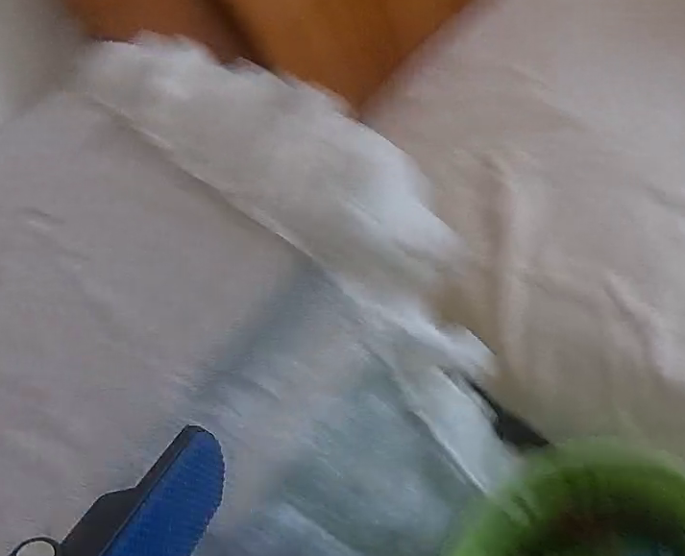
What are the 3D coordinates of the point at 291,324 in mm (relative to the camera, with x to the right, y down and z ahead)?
(-29, 26, 335)

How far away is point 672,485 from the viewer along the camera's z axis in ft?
1.47

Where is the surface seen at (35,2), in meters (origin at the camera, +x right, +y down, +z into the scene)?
(-0.424, -0.348, 0.645)

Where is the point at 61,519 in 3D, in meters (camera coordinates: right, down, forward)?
(-0.172, 0.139, 0.301)

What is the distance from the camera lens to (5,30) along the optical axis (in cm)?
63.6

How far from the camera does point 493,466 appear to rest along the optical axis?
529 millimetres

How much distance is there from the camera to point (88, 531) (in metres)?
0.08

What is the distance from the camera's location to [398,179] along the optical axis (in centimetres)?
34.8

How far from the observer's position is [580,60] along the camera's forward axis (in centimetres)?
77.7

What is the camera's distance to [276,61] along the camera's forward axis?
73.8cm

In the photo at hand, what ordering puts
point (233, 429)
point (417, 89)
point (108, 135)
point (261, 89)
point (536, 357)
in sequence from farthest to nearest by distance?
point (417, 89)
point (536, 357)
point (108, 135)
point (261, 89)
point (233, 429)

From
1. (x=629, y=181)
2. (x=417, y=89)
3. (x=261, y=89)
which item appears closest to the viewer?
(x=261, y=89)

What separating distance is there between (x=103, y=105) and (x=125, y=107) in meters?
0.05

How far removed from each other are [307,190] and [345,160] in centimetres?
2.9

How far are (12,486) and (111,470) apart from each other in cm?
9.8

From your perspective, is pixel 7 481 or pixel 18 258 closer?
pixel 7 481

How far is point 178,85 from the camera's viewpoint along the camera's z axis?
0.49 metres

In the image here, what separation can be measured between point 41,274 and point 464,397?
0.36m

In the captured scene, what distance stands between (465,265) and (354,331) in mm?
341

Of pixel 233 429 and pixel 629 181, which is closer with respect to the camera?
pixel 233 429

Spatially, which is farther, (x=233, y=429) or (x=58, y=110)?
(x=58, y=110)

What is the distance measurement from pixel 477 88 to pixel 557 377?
45.2cm

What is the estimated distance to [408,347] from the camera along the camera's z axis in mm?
385
